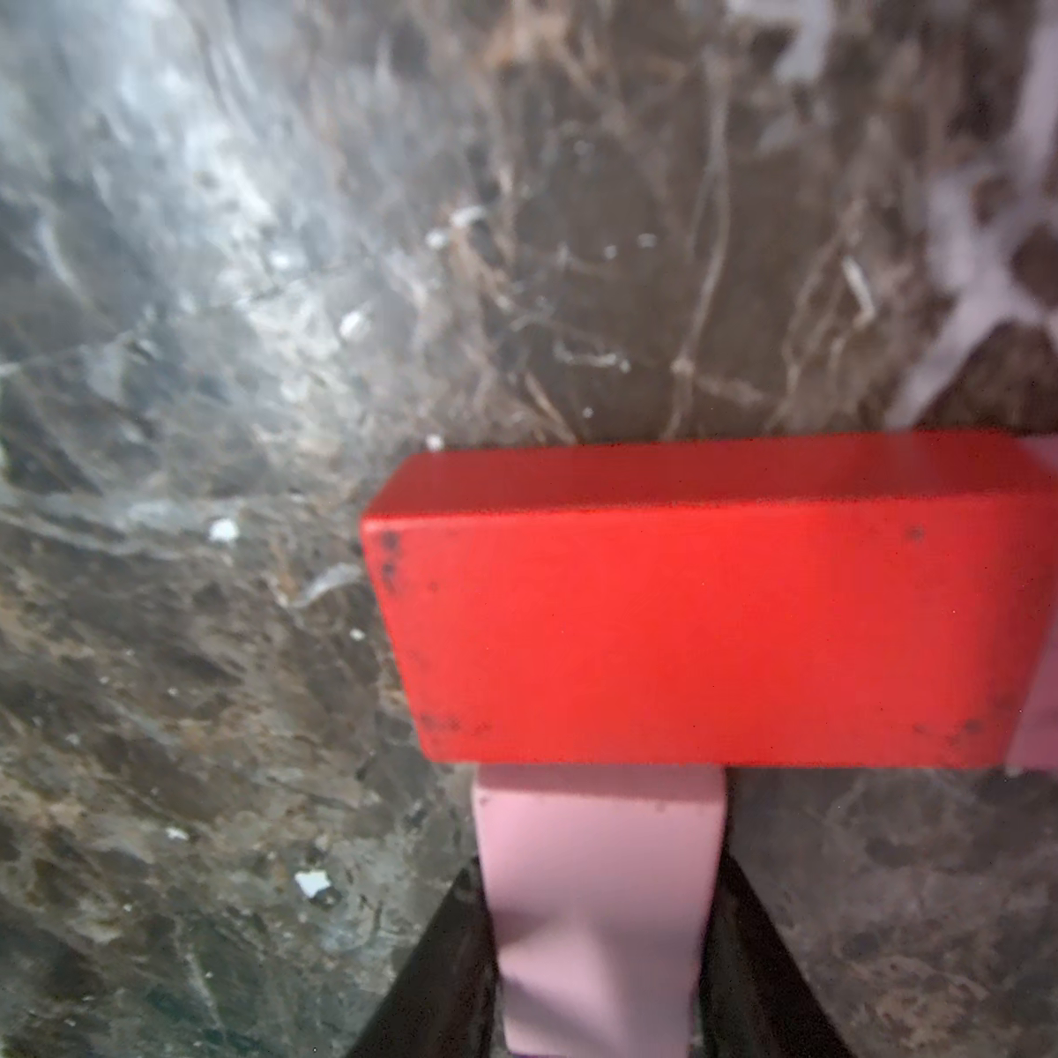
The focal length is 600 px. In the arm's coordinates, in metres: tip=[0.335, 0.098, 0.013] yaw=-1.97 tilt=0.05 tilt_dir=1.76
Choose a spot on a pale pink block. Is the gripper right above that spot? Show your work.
Pale pink block: pixel (602, 843)
Going straight down, the gripper lands at: (597, 882)
Gap right in the picture ≈ 0.000 m
Gap up in the picture ≈ 0.027 m
Picture right, in the arm's axes = (cos(yaw), sin(yaw)) = (cos(-1.97), sin(-1.97)) = (-0.389, -0.921)
Picture up, in the arm's axes = (-sin(yaw), cos(yaw)) = (0.921, -0.389)
Move = gap right * picture right + gap up * picture up = 0.000 * (-0.389, -0.921) + 0.027 * (0.921, -0.389) = (0.025, -0.011) m
Goal = tip + move = (0.335, 0.098) + (0.025, -0.011) = (0.360, 0.087) m
Length of the move = sqrt(0.025^2 + (-0.011)^2) = 0.027 m
Lined up (within 0.02 m)? 0.027 >= 0.02, so no
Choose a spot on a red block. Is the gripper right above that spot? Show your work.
Red block: pixel (718, 596)
Going straight down, the gripper lands at: (597, 882)
Gap right in the picture ≈ 0.011 m
Gap up in the picture ≈ 0.060 m
Picture right, in the arm's axes = (cos(yaw), sin(yaw)) = (cos(-1.97), sin(-1.97)) = (-0.389, -0.921)
Picture up, in the arm's axes = (-sin(yaw), cos(yaw)) = (0.921, -0.389)
Move = gap right * picture right + gap up * picture up = 0.011 * (-0.389, -0.921) + 0.060 * (0.921, -0.389) = (0.051, -0.033) m
Goal = tip + move = (0.335, 0.098) + (0.051, -0.033) = (0.386, 0.065) m
Length of the move = sqrt(0.051^2 + (-0.033)^2) = 0.061 m
Lined up (within 0.02 m)? 0.061 >= 0.02, so no
